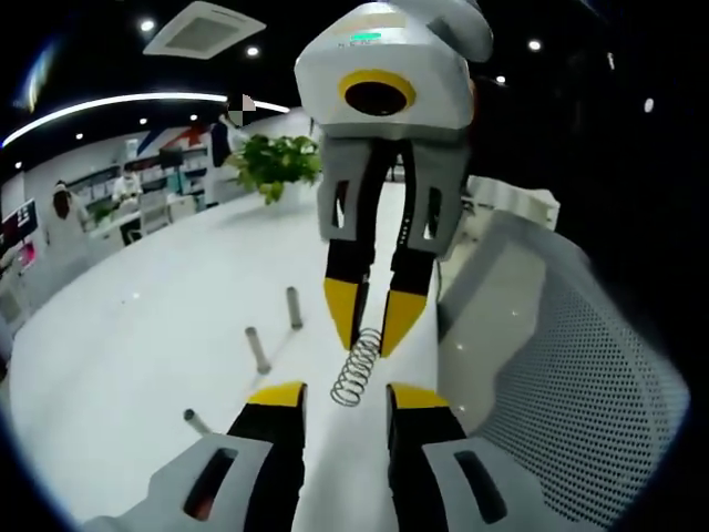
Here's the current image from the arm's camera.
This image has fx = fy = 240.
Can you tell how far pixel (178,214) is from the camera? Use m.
2.391 meters
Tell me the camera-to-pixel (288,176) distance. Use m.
0.743 meters
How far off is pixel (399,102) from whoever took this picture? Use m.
0.069 meters
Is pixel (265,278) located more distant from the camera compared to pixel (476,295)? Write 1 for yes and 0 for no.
1
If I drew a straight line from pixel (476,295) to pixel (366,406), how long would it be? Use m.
0.196 meters
